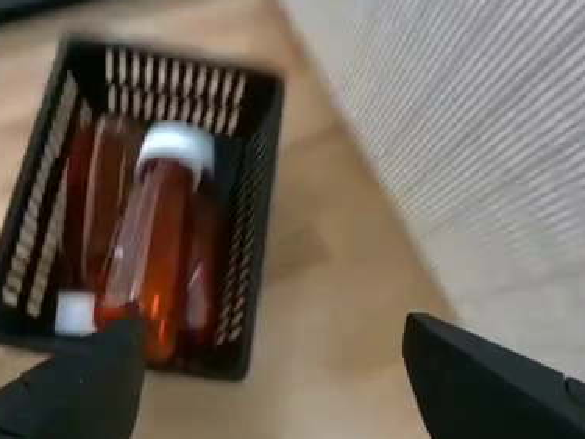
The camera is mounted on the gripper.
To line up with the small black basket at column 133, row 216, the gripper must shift left.
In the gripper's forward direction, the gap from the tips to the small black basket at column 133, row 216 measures 12 cm.
